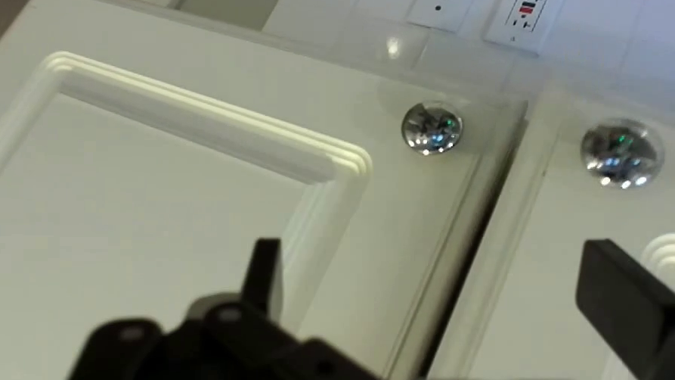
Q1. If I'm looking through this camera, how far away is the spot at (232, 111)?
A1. 327 mm

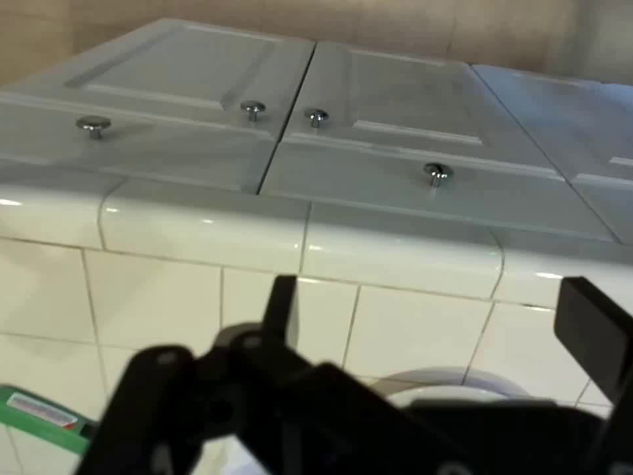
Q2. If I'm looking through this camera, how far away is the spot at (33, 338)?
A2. 444 mm

